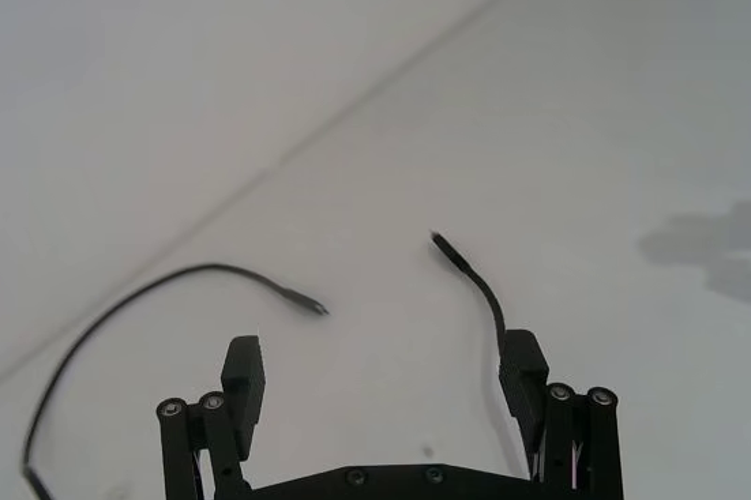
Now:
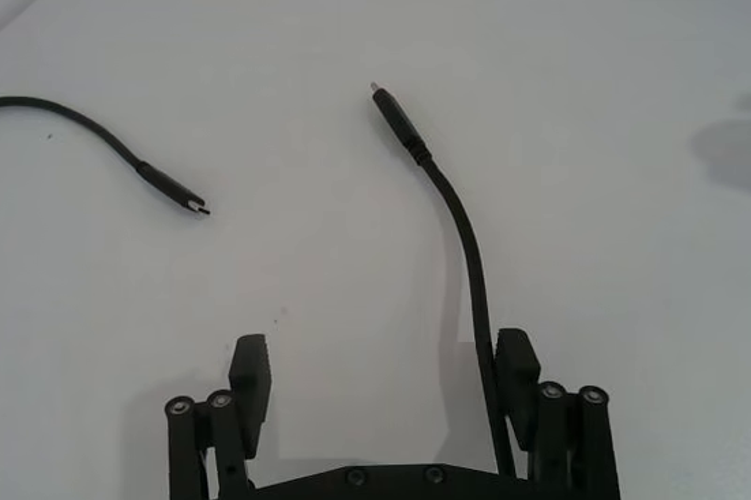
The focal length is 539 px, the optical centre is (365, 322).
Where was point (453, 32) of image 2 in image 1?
[469, 211]
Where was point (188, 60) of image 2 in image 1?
[307, 243]
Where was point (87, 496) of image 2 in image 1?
hidden
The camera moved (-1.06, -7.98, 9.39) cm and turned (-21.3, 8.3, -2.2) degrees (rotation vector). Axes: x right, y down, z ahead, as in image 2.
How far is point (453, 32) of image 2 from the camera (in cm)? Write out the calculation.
Match in image 1: (469, 211)
Lens distortion: small
Without the rotation = (469, 211) rotated by (21.3, -8.3, 2.2) degrees = (408, -19)
Shift in y = -19 - 32 = -51 px
Pixels from centre = -19 - 322 = -341 px
Depth = (focal length * move down - pixels from centre * move ahead) / shift = (539 * (-7.98) - (-341) * 9.39) / (-51) = (-4301.22 - (-3201.99)) / (-51) = -1099.23 / (-51) = 21.6 cm
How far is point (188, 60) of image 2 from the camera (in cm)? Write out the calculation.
Match in image 1: (307, 243)
Lens distortion: small
Without the rotation = (307, 243) rotated by (21.3, -8.3, 2.2) degrees = (219, 5)
Shift in y = 5 - 60 = -55 px
Pixels from centre = 5 - 322 = -317 px
Depth = (focal length * move down - pixels from centre * move ahead) / shift = (539 * (-7.98) - (-317) * 9.39) / (-55) = (-4301.22 - (-2976.63)) / (-55) = -1324.59 / (-55) = 24.1 cm
